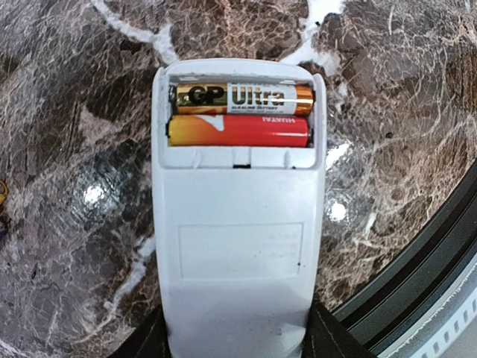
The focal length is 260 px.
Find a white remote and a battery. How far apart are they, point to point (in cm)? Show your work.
White remote: pixel (239, 230), depth ≈ 7.4 cm
Battery: pixel (201, 130), depth ≈ 7.4 cm
Difference across the image ≈ 3.1 cm
Depth difference = 7.4 - 7.4 = 0.0 cm
Distance = √(difference across the image² + depth difference²) = √(3.1² + 0.0²) = 3.1 cm
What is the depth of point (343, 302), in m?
0.102
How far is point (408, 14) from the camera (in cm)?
8.7
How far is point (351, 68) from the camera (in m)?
0.088
